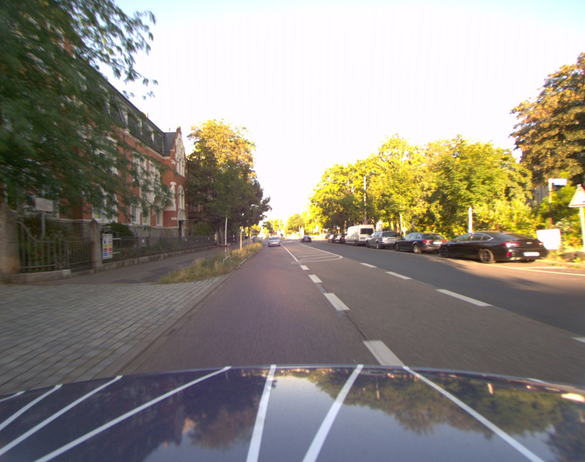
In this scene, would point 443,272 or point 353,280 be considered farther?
point 443,272

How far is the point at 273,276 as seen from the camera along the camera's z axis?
1017cm

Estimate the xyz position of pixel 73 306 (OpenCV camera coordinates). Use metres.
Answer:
(-4.97, 1.71, 5.41)

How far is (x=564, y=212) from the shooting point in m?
17.2

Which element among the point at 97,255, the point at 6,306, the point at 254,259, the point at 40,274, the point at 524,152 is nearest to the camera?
the point at 6,306

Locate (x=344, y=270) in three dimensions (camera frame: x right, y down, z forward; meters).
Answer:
(1.90, 1.49, 9.73)

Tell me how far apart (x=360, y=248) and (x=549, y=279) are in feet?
48.0

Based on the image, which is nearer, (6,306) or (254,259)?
(6,306)

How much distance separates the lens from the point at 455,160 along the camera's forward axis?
618 inches

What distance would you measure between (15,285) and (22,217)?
5.82m

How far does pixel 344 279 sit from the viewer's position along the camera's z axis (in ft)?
26.4

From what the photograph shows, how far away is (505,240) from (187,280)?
12561 mm

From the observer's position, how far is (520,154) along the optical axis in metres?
29.4

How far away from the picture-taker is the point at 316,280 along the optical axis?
8.01 meters

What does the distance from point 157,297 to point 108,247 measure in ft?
17.6

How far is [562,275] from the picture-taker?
27.4 feet

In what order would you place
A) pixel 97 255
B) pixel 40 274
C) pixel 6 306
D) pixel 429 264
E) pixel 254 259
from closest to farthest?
pixel 6 306
pixel 40 274
pixel 97 255
pixel 429 264
pixel 254 259

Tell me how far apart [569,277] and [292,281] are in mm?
8090

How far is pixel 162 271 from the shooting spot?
1090 centimetres

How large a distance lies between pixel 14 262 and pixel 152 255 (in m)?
8.87

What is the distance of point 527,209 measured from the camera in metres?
18.4

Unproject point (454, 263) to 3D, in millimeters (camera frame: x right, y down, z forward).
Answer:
(6774, 1385, 11361)

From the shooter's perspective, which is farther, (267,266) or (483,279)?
(267,266)
